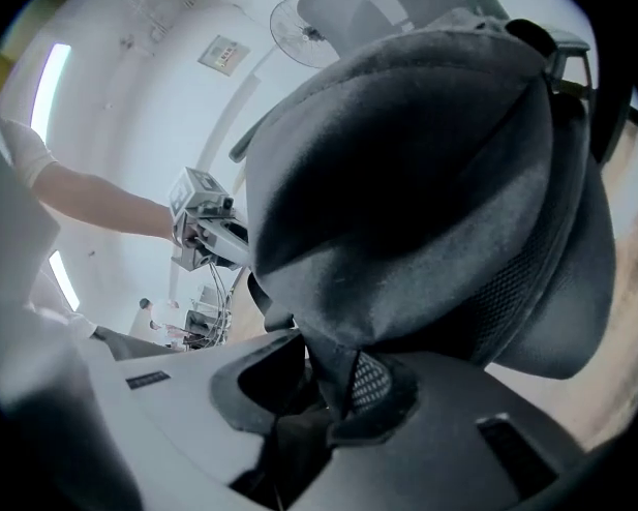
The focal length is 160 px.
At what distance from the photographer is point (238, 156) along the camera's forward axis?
0.294 meters

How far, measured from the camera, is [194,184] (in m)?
0.178

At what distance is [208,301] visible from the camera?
2.739 metres

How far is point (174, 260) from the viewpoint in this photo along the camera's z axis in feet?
0.726

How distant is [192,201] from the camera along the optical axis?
0.594 ft

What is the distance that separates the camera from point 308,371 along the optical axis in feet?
0.308

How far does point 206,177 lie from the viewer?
0.217m

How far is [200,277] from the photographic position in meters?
2.536

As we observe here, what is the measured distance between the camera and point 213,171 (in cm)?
186.6

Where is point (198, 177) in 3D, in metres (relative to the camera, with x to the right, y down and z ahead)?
(-0.192, -0.123, 0.194)
